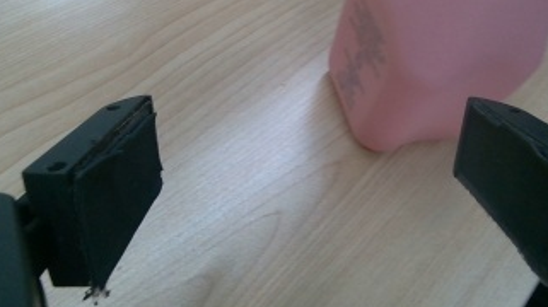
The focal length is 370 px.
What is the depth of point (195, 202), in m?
0.17
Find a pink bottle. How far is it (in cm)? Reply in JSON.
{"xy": [444, 26], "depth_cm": 12.3}
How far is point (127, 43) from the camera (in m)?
0.21
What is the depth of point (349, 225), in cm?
16.9
